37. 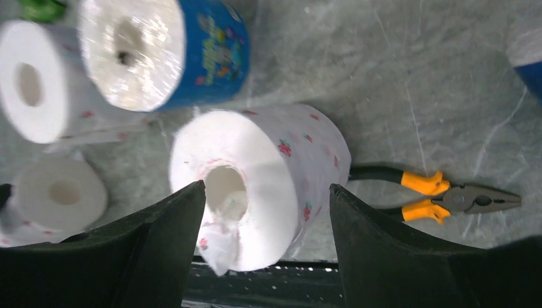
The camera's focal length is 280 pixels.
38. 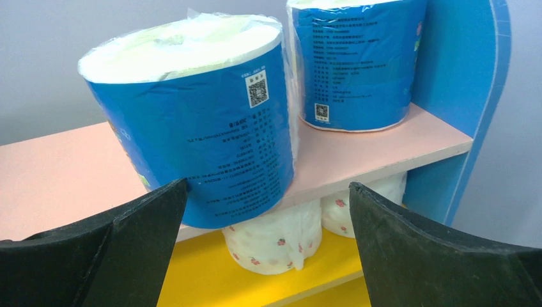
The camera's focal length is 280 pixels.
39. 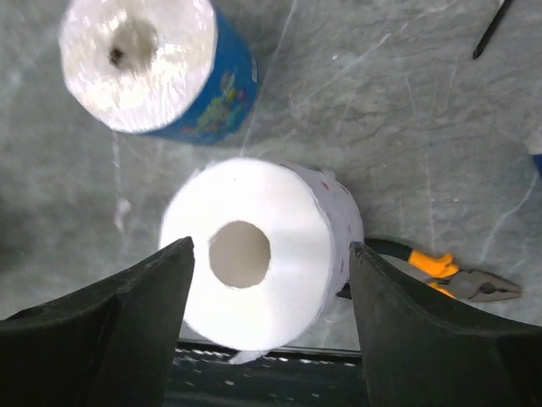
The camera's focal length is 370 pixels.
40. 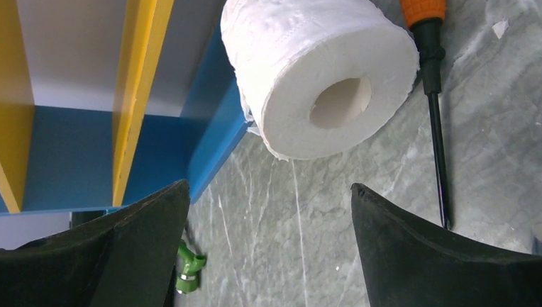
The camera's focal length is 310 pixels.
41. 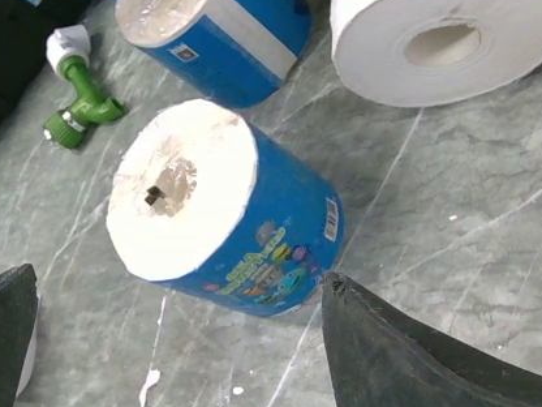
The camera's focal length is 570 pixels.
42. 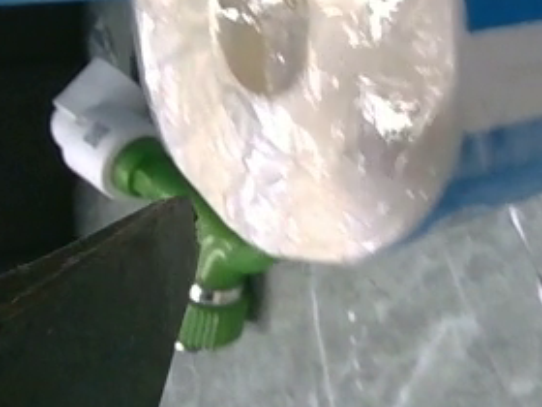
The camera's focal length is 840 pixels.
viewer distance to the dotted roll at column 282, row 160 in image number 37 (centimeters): 15.9
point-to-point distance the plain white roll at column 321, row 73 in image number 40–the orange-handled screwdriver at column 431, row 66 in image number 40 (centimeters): 6.9
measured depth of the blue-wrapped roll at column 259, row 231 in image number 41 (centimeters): 29.9
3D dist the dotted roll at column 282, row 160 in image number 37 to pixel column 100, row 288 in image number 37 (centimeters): 10.9
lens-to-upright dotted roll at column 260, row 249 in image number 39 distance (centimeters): 21.5
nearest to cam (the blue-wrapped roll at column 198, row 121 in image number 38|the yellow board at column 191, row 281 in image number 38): blue-wrapped roll
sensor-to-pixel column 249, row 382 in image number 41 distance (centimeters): 36.8
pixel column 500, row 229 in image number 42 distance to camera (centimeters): 27.4
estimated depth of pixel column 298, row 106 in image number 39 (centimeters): 31.4
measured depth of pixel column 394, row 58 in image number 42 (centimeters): 14.9
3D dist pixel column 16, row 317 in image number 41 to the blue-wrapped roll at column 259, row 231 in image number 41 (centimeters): 18.1
